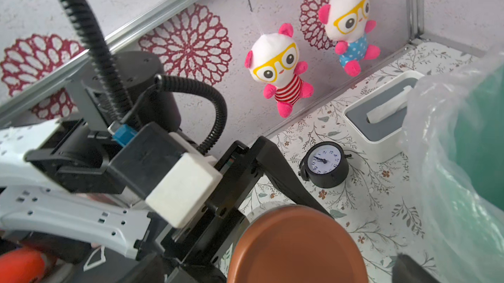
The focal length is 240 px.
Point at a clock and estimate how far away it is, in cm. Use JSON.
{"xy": [324, 165], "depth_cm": 48.3}
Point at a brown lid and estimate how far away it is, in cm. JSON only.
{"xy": [298, 275], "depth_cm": 13.4}
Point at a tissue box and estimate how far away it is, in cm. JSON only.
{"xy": [376, 137], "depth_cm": 44.6}
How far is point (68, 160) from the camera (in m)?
0.208
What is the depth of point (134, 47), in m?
0.535
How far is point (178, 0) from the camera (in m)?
0.493
